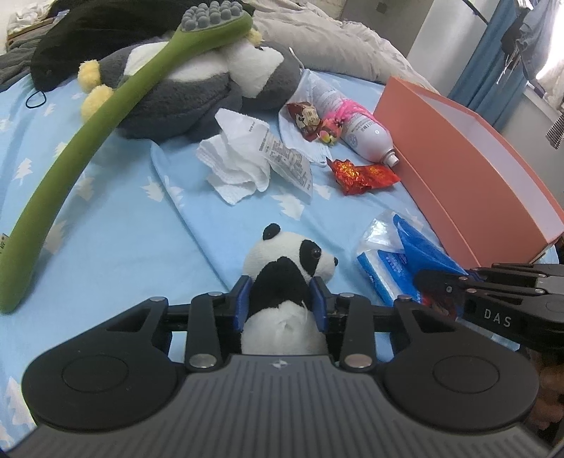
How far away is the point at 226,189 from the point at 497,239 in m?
0.298

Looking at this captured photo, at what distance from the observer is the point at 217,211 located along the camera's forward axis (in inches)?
9.39

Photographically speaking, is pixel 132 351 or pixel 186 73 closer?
pixel 132 351

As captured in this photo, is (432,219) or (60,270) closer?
(60,270)

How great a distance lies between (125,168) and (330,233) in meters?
0.224

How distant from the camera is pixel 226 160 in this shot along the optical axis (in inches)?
9.73

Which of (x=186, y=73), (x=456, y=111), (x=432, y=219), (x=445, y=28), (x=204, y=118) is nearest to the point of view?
(x=186, y=73)

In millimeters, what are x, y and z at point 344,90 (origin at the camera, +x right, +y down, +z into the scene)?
(142, -296, 535)

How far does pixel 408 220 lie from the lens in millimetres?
305

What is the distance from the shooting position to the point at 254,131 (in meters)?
0.279

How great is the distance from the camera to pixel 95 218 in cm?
19.6

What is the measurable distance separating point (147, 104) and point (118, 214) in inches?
4.41

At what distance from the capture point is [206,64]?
26.9 centimetres

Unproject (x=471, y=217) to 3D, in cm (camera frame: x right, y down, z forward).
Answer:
(22.3, -0.5, 25.3)

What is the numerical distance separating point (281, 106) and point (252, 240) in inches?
8.90

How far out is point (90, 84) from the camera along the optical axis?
0.230 m

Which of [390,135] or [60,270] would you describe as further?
[390,135]

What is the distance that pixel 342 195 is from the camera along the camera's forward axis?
12.05 inches

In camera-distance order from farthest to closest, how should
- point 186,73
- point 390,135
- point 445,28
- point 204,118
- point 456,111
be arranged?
point 445,28, point 456,111, point 390,135, point 204,118, point 186,73

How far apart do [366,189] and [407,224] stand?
103 millimetres

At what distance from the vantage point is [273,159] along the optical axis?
0.847 feet

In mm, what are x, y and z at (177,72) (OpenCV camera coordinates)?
(-114, -163, 240)

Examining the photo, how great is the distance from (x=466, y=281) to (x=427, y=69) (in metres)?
2.214
